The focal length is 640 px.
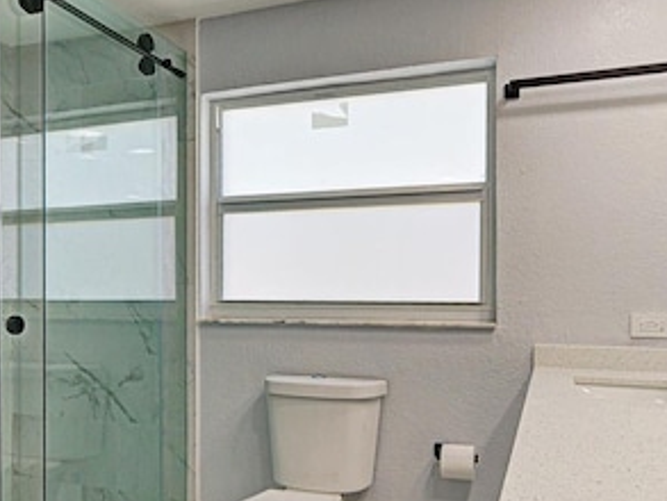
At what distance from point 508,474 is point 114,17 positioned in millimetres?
2037

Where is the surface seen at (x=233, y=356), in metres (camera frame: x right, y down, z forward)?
(-0.40, 0.42, 2.48)

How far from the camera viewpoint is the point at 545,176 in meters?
2.17

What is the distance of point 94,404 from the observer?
6.99 ft

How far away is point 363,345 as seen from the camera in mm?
2319

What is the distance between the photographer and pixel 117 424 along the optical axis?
2222mm

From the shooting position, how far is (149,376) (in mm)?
2370

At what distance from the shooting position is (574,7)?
2.19 meters

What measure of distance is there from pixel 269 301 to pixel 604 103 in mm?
1351

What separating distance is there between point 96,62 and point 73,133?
28cm

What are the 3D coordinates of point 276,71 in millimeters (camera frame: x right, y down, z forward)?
(-222, -670, 2499)

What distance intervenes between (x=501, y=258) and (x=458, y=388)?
1.53 ft

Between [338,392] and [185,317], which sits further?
[185,317]

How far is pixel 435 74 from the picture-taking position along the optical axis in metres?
2.37

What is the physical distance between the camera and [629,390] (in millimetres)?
1775

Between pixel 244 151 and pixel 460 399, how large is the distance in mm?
1278

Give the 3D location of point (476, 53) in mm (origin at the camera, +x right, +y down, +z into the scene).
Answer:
(483, -662, 2282)

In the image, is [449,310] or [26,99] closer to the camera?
[26,99]

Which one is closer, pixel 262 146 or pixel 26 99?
pixel 26 99

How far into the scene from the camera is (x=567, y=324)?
6.91ft

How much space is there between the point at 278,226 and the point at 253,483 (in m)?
1.01
